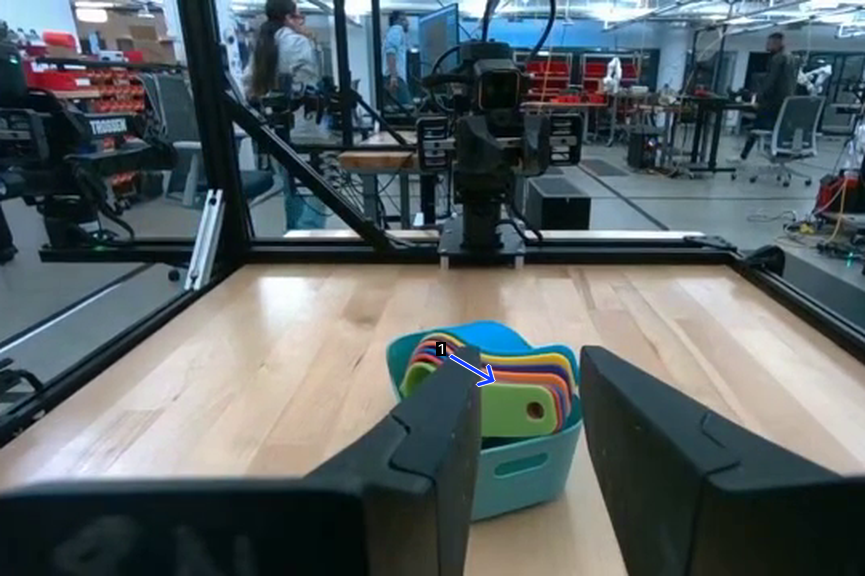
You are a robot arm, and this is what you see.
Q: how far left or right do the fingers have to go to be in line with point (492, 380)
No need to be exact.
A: left 9 millimeters
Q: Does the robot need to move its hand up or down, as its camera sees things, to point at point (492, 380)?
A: down
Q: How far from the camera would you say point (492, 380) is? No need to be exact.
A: about 305 millimeters
